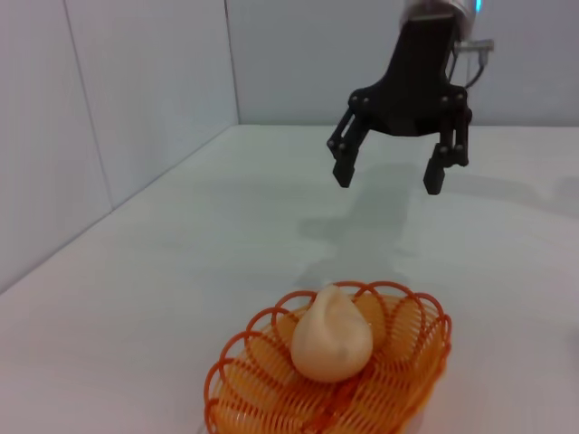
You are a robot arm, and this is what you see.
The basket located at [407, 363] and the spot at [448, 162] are 153 mm apart.
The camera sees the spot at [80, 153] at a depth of 607 mm.
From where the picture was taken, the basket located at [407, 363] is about 368 mm away.
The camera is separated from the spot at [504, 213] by 600 mm.
